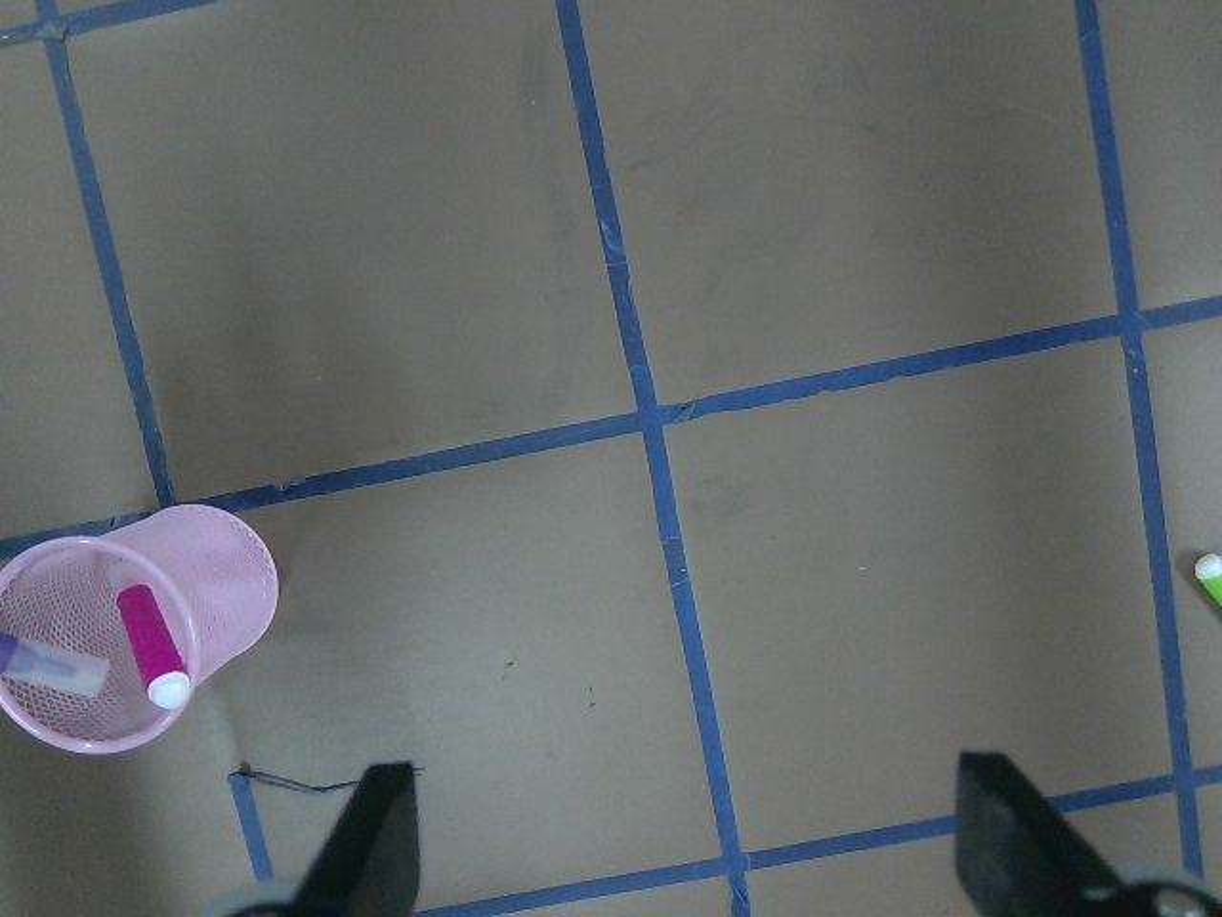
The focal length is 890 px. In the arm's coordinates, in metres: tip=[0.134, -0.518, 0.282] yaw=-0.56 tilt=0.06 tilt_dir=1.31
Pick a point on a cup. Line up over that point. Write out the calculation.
Cup: pixel (193, 575)
Spot straight below the gripper: (650, 540)
Error right in the picture ≈ -0.192 m
Error up in the picture ≈ 0.000 m
Picture right, in the arm's axes = (cos(yaw), sin(yaw)) = (cos(-0.56), sin(-0.56)) = (0.847, -0.531)
Picture up, in the arm's axes = (-sin(yaw), cos(yaw)) = (0.531, 0.847)
Move = error right · picture right + error up · picture up = -0.192 · (0.847, -0.531) + 0.000 · (0.531, 0.847) = (-0.163, 0.102) m
New position = tip + move = (0.134, -0.518) + (-0.163, 0.102) = (-0.029, -0.416) m
Distance to move = √((-0.163)² + 0.102²) = 0.192 m
Lined up already (within 0.02 m)? 0.192 ≥ 0.02, so no
